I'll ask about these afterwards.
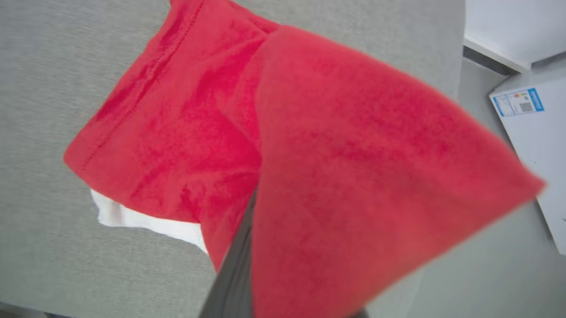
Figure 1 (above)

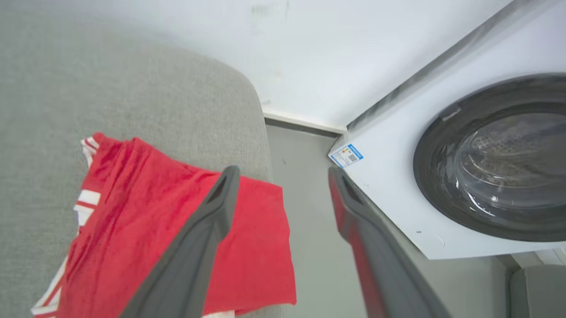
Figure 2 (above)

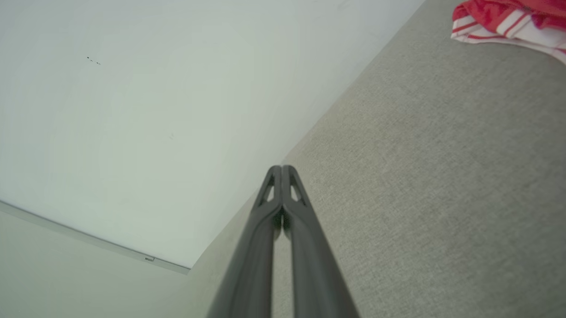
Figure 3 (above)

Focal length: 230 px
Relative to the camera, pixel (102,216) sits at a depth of 0.882 meters.
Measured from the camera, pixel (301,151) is 0.431 meters away.
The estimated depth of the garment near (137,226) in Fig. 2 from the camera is 0.175 meters.
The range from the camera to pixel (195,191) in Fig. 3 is 0.804 meters.
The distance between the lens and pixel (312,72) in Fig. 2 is 0.603 meters.
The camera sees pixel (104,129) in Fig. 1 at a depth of 0.161 meters.
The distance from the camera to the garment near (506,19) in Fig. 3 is 0.176 meters.
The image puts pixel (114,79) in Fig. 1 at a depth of 0.168 meters.
